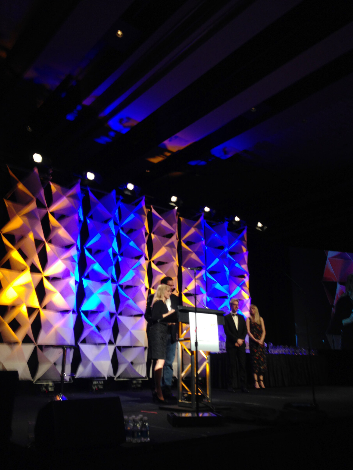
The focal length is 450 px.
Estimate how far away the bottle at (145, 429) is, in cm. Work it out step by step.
Edge pixels: (144, 416), (145, 442)
Actual size ≈ 22.4 cm
Apparent size = √((145 - 144)² + (442 - 416)²) = 26 px
Distance = focal length · actual size / apparent size = 450 · 22.4 / 26 = 387.7 cm
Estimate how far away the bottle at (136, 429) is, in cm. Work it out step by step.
Edge pixels: (137, 416), (137, 442)
Actual size ≈ 22.6 cm
Apparent size = 442 - 416 = 26 px
Distance = focal length · actual size / apparent size = 450 · 22.6 / 26 = 391.2 cm
